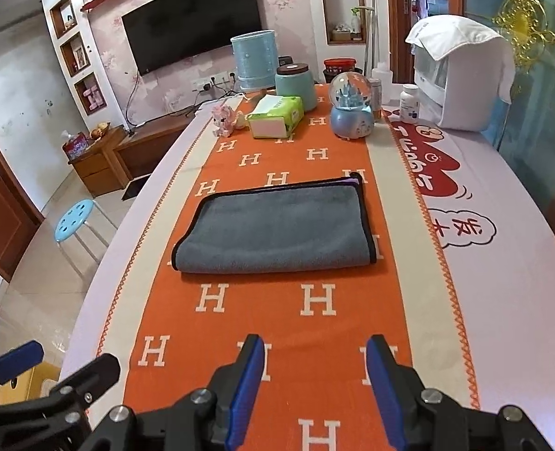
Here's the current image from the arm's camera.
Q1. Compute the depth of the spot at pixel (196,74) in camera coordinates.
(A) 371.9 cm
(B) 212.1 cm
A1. (B) 212.1 cm

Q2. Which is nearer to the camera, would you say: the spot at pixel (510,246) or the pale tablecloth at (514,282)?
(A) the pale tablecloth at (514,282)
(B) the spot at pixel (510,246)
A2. (A) the pale tablecloth at (514,282)

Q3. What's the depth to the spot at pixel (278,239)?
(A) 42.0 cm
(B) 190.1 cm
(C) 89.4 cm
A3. (A) 42.0 cm

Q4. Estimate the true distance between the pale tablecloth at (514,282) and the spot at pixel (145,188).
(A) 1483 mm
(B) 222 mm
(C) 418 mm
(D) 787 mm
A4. (D) 787 mm

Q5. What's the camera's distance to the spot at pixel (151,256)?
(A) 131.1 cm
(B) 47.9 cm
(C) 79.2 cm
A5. (B) 47.9 cm

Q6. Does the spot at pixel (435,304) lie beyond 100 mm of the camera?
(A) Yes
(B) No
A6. (A) Yes

